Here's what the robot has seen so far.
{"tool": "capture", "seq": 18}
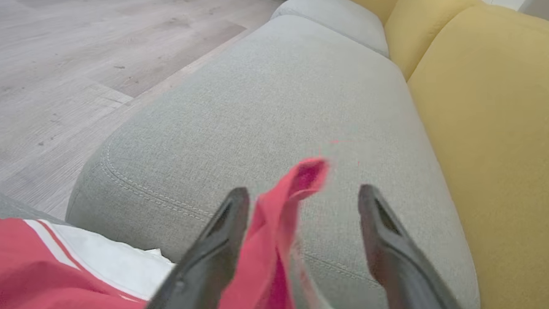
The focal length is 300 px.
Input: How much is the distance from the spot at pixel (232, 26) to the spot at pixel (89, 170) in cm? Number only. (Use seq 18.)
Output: 177.8
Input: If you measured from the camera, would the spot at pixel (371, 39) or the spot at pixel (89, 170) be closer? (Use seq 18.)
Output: spot at pixel (89, 170)
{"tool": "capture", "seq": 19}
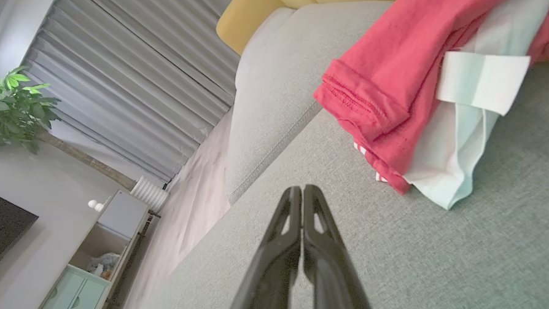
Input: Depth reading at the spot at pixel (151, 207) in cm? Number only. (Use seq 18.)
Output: 33.9
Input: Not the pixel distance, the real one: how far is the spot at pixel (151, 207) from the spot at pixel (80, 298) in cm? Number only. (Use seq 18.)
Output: 15.7
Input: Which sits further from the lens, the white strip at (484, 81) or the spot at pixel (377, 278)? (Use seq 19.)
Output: spot at pixel (377, 278)
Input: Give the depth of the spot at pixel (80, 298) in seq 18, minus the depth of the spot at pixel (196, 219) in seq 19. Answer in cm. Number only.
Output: -184.5
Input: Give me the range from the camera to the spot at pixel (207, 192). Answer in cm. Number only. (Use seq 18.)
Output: 35.1
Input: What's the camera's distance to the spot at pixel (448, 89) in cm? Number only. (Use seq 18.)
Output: 83.4
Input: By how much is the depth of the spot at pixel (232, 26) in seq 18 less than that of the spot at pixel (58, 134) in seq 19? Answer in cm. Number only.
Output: 163.4
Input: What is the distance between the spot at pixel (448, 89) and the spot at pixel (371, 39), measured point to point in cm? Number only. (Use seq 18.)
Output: 69.9
